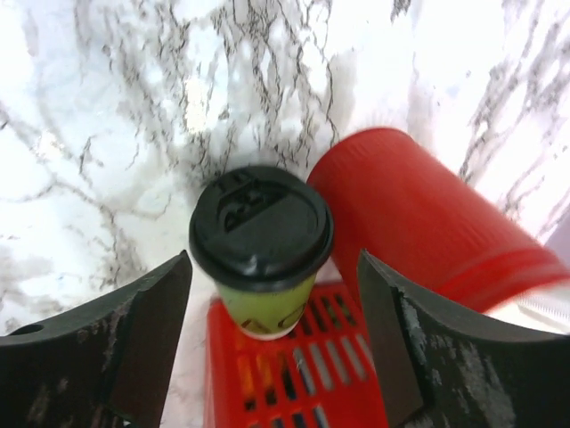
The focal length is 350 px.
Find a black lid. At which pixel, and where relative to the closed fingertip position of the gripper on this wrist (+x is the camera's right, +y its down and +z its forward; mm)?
(261, 227), offset (-9, -13, 56)

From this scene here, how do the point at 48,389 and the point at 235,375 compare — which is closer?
the point at 48,389

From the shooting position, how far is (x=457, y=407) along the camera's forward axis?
6.6cm

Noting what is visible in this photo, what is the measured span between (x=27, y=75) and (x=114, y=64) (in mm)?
41

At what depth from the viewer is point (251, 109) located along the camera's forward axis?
0.720ft

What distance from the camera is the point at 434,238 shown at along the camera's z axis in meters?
0.18

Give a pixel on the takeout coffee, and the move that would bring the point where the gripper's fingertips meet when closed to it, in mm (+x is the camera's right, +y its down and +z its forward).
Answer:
(265, 303), offset (-7, 34, 66)

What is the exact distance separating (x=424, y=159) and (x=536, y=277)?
0.337 ft

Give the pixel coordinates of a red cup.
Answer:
(419, 214)

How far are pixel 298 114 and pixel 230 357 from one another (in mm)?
184

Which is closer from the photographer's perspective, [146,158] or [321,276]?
[146,158]

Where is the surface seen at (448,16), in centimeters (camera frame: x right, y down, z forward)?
(10.3, -12.7, 22.1)

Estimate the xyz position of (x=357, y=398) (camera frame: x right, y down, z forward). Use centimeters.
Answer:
(5.0, 13.0, 24.7)

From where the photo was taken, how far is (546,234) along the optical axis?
449 millimetres

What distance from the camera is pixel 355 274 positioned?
216mm

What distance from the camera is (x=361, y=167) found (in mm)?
234

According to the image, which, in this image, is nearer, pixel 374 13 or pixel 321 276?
pixel 374 13

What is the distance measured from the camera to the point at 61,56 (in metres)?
0.17

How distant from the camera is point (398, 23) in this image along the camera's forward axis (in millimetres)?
214

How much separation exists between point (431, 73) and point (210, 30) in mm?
154
